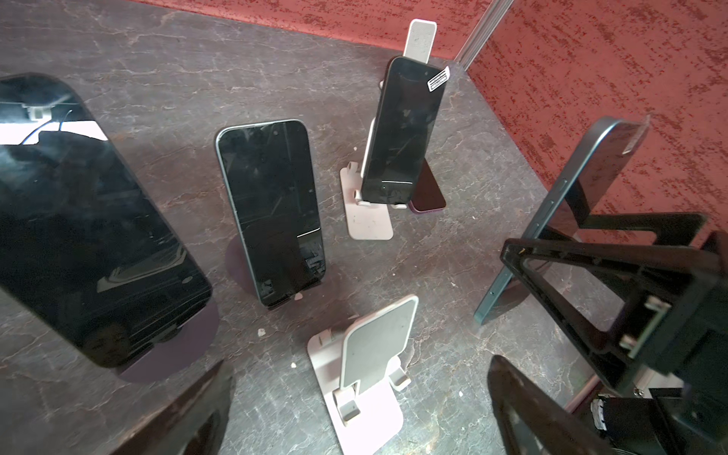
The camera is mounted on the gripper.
viewer distance to the surface at (64, 159) ... 130 mm
depth reading for the surface at (297, 334) ... 263 mm
distance from the surface at (297, 334) to the surface at (630, 380) ... 242 mm
the surface at (64, 159) → the surface at (638, 98) length ... 790 mm
estimated depth of the surface at (630, 380) ... 112 mm
line length the surface at (182, 379) to the surface at (645, 256) ... 311 mm
farther one between the surface at (402, 32) and the surface at (182, 379) ... the surface at (402, 32)
